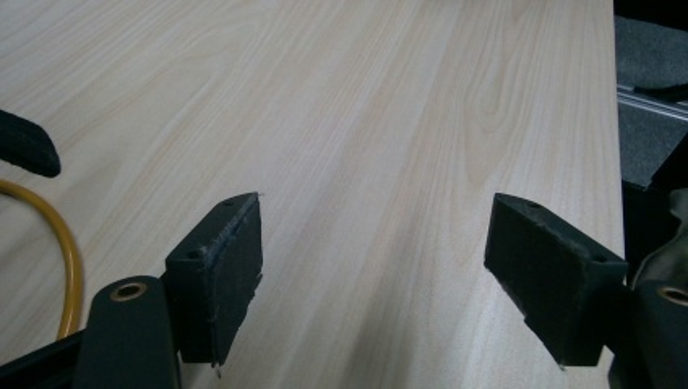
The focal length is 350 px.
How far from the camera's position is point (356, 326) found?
5.24 inches

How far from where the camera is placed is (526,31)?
24.1cm

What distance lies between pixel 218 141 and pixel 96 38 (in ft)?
0.411

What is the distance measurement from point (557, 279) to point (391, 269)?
0.078 meters

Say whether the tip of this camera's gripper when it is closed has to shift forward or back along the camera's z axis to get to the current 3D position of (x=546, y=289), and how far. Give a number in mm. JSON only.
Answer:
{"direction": "back", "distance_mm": 37}

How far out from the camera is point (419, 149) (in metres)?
0.181

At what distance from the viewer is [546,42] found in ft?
0.769

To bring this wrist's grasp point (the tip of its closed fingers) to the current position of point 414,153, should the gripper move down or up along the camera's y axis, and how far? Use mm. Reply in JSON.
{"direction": "up", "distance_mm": 27}

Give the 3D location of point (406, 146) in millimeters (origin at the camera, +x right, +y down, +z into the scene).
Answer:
(33, -24, 182)

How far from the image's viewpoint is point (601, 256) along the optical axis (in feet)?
0.218

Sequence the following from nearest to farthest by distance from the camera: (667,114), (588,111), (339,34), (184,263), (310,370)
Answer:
(184,263), (310,370), (588,111), (339,34), (667,114)

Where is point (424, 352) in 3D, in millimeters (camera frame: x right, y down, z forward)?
(30, 59, 129)

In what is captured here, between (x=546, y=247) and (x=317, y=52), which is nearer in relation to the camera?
(x=546, y=247)

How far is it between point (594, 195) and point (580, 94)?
74 millimetres

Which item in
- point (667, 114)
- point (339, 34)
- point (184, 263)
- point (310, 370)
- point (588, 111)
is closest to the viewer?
point (184, 263)

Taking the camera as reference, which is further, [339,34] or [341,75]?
[339,34]

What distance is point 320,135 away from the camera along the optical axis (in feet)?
0.603

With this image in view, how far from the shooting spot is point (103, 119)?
18.5 cm

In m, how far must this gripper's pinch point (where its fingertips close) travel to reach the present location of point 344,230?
0.044

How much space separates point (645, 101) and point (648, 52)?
31.9cm

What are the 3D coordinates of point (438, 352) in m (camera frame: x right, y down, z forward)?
(0.036, 0.059, 0.129)

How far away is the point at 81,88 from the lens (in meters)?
0.197

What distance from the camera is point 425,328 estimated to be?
134 mm

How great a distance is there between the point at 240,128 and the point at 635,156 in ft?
4.246

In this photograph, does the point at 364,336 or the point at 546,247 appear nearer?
the point at 546,247

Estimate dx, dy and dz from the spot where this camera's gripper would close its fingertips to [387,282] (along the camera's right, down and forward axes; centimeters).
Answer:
(0.7, 3.0, 3.0)
